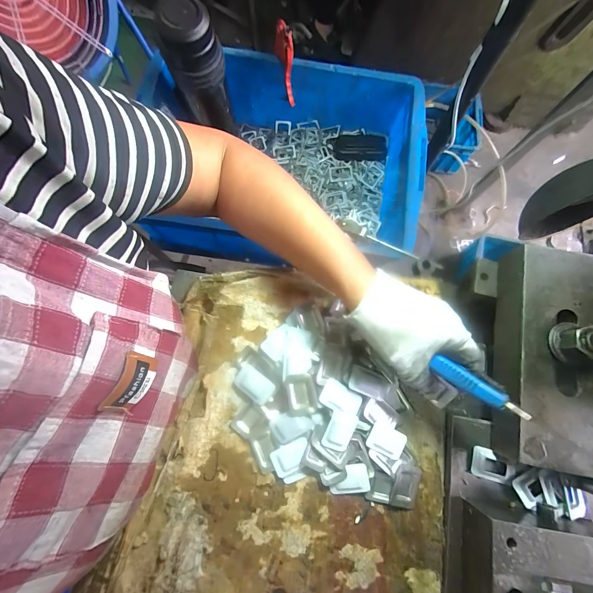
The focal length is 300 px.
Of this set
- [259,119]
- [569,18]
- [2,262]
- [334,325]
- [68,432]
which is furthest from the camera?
[569,18]

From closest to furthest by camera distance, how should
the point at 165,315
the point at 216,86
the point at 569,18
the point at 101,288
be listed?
the point at 101,288
the point at 165,315
the point at 216,86
the point at 569,18

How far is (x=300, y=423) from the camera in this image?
29.8cm

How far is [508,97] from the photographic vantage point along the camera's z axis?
1142 millimetres

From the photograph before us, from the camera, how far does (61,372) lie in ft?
0.569

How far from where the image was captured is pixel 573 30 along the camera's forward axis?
1.035 m

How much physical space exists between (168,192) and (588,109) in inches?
70.87

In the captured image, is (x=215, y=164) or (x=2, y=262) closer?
(x=2, y=262)

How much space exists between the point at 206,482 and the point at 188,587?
9.2cm

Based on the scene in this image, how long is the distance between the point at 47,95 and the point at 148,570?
15.80 inches

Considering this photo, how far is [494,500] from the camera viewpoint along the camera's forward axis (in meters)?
0.278

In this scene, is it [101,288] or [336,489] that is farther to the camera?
[336,489]

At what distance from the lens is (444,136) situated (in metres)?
0.701

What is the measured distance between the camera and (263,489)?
0.299 m

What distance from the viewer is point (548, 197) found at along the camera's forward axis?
42.9 centimetres

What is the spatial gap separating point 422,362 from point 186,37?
0.488 meters

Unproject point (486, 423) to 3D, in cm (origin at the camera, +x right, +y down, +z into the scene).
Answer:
(18.8, 12.5, 29.4)

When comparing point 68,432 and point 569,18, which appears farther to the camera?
point 569,18

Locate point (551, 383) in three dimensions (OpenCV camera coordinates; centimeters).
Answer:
(22.8, 7.8, 26.6)

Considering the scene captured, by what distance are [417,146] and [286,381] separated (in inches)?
18.37

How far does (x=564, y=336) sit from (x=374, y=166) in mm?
485

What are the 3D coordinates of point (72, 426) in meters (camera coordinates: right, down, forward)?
(-0.140, 0.082, 0.186)

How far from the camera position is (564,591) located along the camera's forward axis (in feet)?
0.718
